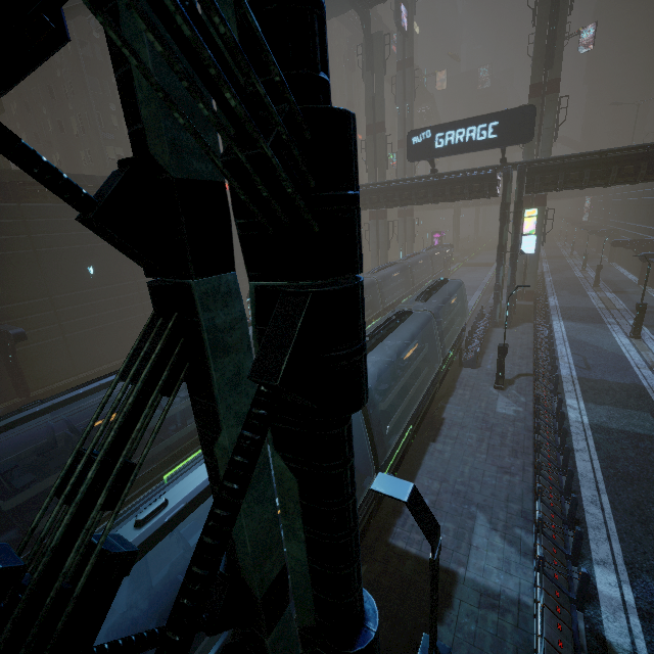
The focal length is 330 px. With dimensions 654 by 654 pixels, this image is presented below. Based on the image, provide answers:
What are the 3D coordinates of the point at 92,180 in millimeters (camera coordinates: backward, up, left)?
(-24484, 10980, 17560)

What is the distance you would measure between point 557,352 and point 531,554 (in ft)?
53.3

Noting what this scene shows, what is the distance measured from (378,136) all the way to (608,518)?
3744 cm

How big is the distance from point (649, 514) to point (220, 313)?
14520mm

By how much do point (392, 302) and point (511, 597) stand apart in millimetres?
23028

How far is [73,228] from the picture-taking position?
2309cm

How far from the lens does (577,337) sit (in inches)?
926

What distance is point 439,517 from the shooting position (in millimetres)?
10523

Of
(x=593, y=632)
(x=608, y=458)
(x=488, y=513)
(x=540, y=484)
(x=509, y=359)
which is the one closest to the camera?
(x=593, y=632)

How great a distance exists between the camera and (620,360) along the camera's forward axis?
19750 millimetres

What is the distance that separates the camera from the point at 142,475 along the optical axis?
34.4 ft

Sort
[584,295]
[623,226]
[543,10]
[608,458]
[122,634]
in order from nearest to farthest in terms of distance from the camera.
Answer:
[122,634]
[608,458]
[543,10]
[584,295]
[623,226]

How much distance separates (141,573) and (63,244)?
25.0m

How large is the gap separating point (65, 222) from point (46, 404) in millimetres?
19491

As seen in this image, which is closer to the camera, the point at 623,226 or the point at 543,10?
the point at 543,10

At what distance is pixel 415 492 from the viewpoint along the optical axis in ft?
15.1

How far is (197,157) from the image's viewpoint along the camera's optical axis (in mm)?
1723

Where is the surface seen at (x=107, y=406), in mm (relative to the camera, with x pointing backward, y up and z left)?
(-19344, -4685, 12966)

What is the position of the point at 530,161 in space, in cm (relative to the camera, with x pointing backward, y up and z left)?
(-2225, 1123, -1387)

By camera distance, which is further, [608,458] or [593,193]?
[593,193]

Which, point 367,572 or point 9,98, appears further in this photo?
point 9,98

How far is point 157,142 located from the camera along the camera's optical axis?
1.61 metres

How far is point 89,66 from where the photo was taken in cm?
3128
